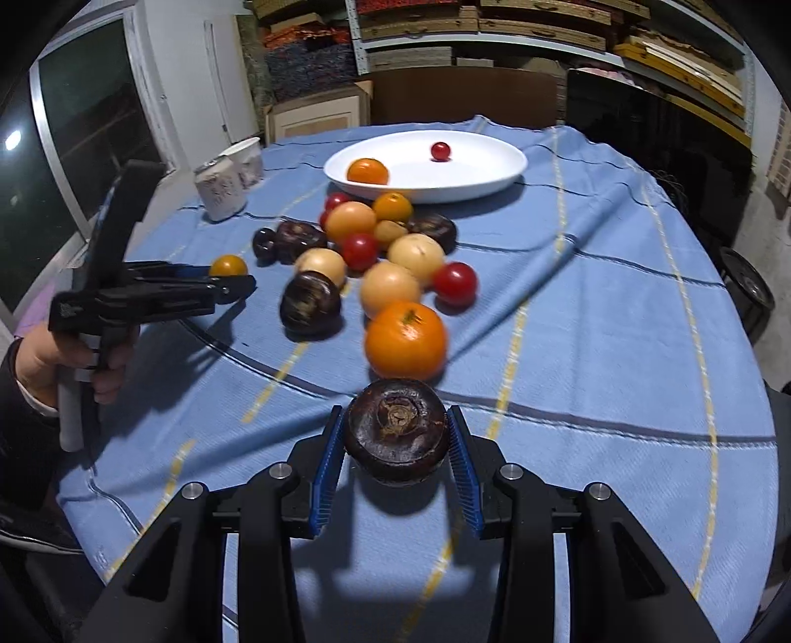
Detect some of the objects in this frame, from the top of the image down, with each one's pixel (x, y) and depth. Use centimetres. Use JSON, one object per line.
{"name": "wooden picture frame", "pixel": [349, 106], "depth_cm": 111.6}
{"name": "red cherry tomato", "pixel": [440, 151], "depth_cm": 36.3}
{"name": "white paper cup", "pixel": [245, 155], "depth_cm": 37.7}
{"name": "white oval plate", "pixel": [479, 165], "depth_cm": 35.9}
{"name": "white paper cup", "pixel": [218, 183], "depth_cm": 33.0}
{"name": "red cherry tomato", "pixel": [334, 199], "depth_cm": 28.4}
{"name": "red cherry tomato", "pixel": [360, 252], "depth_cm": 23.0}
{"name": "red cherry tomato", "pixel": [456, 284], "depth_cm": 19.1}

